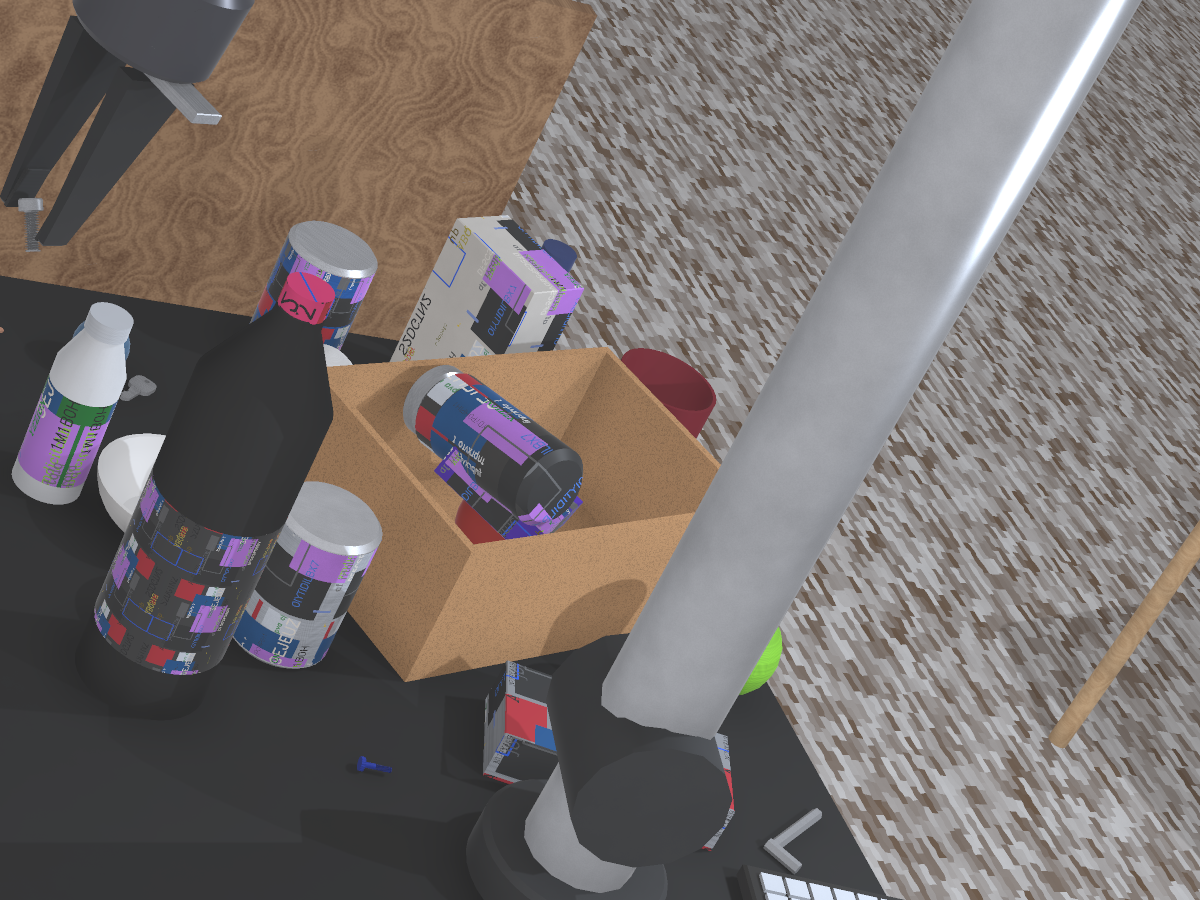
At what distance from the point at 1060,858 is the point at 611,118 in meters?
1.792

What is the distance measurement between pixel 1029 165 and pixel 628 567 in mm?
592

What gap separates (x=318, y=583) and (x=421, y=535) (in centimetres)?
9.4

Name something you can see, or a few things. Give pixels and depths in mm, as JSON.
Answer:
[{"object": "hex key", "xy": [788, 837], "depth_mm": 1746}, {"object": "bolt", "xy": [369, 765], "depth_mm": 1617}]

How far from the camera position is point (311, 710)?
1.646m

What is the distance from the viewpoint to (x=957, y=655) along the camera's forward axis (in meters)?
3.455

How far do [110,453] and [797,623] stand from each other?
174.7 cm

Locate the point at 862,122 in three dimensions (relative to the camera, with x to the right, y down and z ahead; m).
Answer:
(0.527, -0.657, 4.967)

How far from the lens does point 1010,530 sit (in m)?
3.826

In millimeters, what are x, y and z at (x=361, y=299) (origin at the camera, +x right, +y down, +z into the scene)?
(-187, -118, 1943)

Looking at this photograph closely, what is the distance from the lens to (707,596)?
1.446 metres

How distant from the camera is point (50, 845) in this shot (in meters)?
1.446

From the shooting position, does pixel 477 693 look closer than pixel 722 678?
No

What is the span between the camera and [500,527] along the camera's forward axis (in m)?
1.775

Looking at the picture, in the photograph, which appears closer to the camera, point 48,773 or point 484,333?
point 48,773

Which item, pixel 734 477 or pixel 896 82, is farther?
pixel 896 82

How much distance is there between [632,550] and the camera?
1788 millimetres

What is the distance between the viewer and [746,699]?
187.6cm
